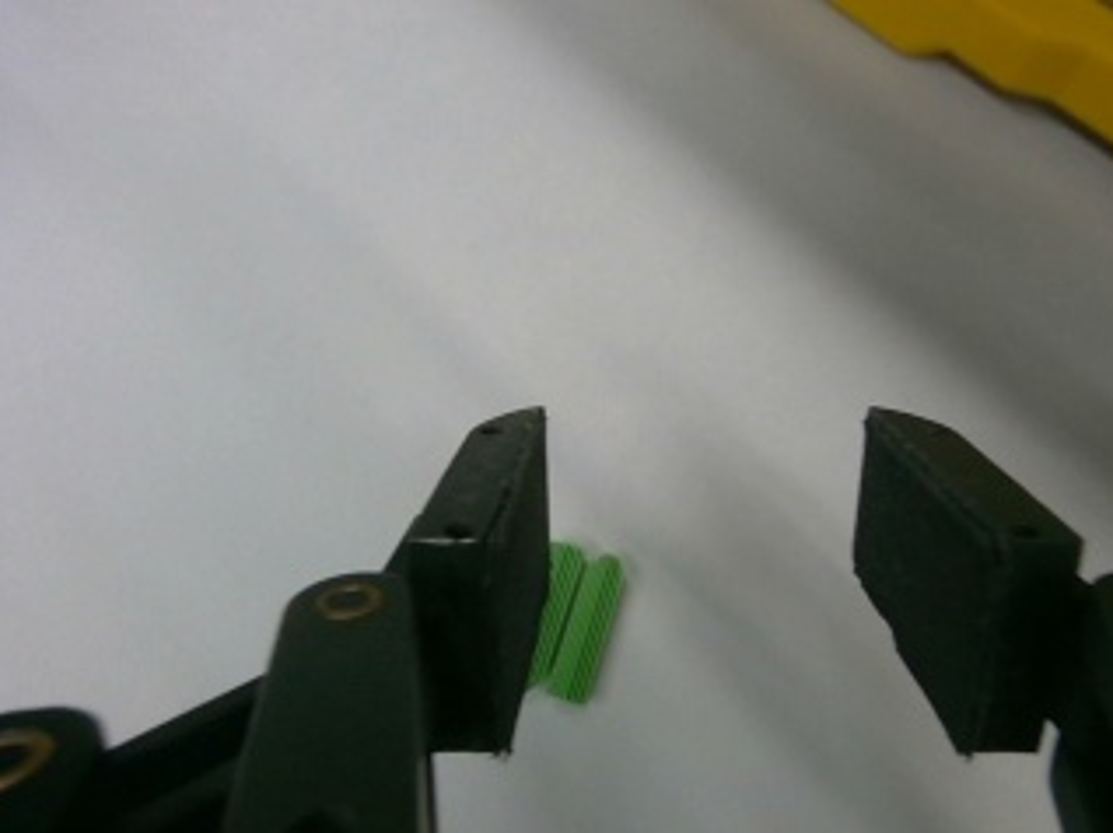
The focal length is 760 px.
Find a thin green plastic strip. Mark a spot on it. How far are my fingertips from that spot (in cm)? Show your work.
Where the fingertips would meet: at (698, 478), depth ≈ 11.2 cm
Thin green plastic strip: at (596, 603), depth ≈ 13.4 cm
Forward = object depth − fingertip depth = 13.4 − 11.2 = 2.2 cm
Right of the fingertips ≈ -1.6 cm
Down from the fingertips ≈ 2.4 cm
Straight-line distance = √(forward² + right² + down²) = √(2.2² + (-1.6)² + 2.4²) = 3.6 cm
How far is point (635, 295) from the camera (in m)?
0.155
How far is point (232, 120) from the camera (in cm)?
17.4
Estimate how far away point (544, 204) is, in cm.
16.4
